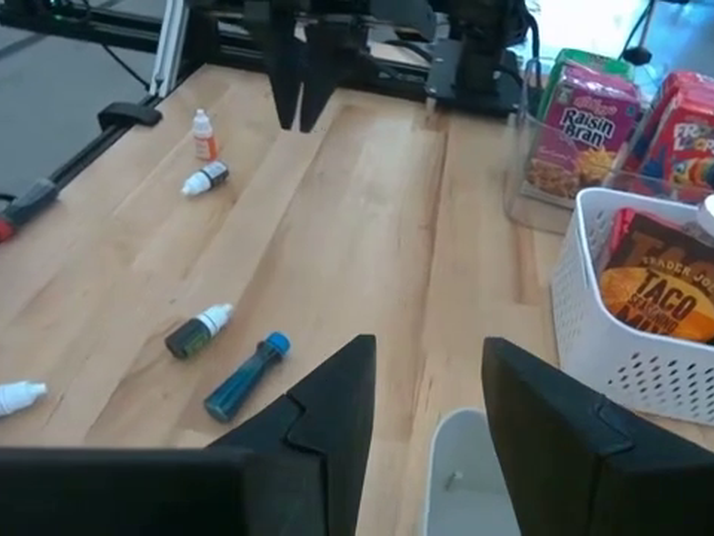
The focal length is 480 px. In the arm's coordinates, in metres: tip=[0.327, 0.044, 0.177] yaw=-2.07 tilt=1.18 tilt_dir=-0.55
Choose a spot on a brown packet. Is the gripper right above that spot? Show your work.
Brown packet: at (676, 288)
Going straight down, the gripper lands: below the image
Error right in the image: about 0.176 m
Error up in the image: about 0.143 m
Image right, in the arm's axes = (cos(yaw), sin(yaw)) = (cos(-2.07), sin(-2.07)) = (-0.479, -0.878)
Image up, in the arm's axes = (-sin(yaw), cos(yaw)) = (0.878, -0.479)
Move = error right * image right + error up * image up = 0.176 * (-0.479, -0.878) + 0.143 * (0.878, -0.479) = (0.041, -0.223) m
Goal = tip + move = (0.327, 0.044) + (0.041, -0.223) = (0.368, -0.179) m
Distance to move = sqrt(0.041^2 + (-0.223)^2) = 0.227 m
Lined up (within 0.02 m)? 0.227 >= 0.02, so no
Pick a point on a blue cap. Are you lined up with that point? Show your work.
Blue cap: at (275, 341)
Going straight down, the gripper lands: below the image
Error right in the image: about -0.068 m
Error up in the image: about 0.133 m
Image right, in the arm's axes = (cos(yaw), sin(yaw)) = (cos(-2.07), sin(-2.07)) = (-0.479, -0.878)
Image up, in the arm's axes = (-sin(yaw), cos(yaw)) = (0.878, -0.479)
Move = error right * image right + error up * image up = -0.068 * (-0.479, -0.878) + 0.133 * (0.878, -0.479) = (0.149, -0.004) m
Goal = tip + move = (0.327, 0.044) + (0.149, -0.004) = (0.476, 0.040) m
Distance to move = sqrt(0.149^2 + (-0.004)^2) = 0.149 m
Lined up (within 0.02 m)? 0.149 >= 0.02, so no
